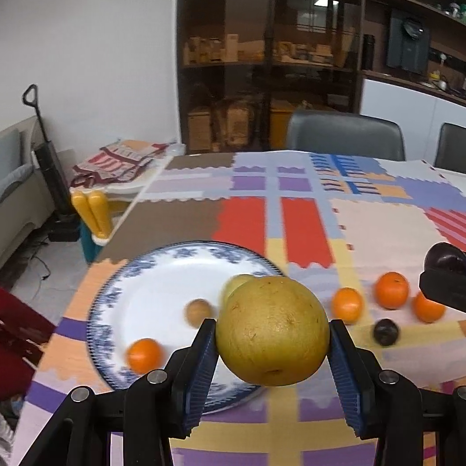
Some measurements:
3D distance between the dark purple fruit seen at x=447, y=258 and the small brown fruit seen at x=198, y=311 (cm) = 20.5
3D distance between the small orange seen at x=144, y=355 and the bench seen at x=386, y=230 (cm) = 37.3
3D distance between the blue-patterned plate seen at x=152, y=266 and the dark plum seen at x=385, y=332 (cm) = 26.7
